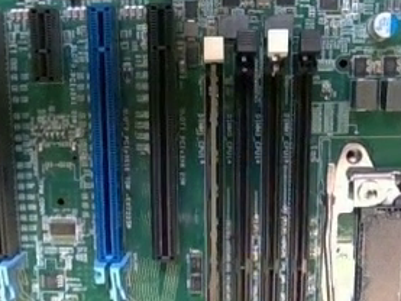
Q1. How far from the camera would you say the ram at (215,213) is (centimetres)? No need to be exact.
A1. 21 centimetres.

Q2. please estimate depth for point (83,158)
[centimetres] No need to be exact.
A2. 21 centimetres.

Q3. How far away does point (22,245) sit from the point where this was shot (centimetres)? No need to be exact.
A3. 21 centimetres.

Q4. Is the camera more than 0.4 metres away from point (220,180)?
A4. No.

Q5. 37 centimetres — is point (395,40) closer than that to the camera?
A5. Yes.

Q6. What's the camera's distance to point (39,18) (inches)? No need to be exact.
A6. 8 inches.

